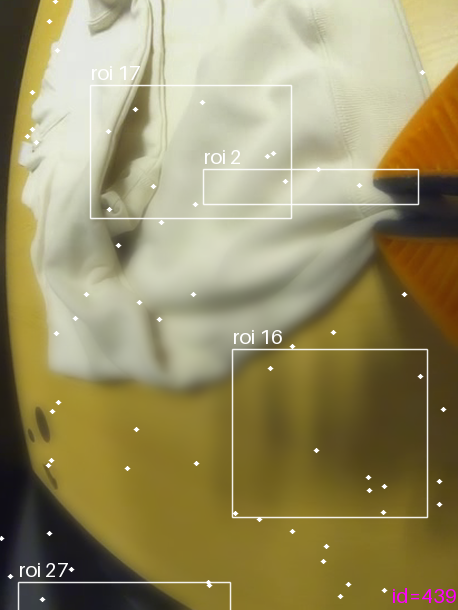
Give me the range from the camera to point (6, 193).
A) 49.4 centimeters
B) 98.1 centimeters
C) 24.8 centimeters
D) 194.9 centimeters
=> A) 49.4 centimeters
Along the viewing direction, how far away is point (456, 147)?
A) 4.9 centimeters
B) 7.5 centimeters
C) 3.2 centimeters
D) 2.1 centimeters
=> B) 7.5 centimeters
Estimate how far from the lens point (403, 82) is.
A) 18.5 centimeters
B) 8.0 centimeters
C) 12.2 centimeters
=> C) 12.2 centimeters
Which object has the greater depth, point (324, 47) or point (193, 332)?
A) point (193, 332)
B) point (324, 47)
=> A) point (193, 332)
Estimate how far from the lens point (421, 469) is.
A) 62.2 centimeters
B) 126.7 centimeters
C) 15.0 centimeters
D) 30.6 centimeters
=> C) 15.0 centimeters
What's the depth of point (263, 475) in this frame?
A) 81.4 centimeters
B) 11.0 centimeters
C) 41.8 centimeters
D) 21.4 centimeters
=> D) 21.4 centimeters
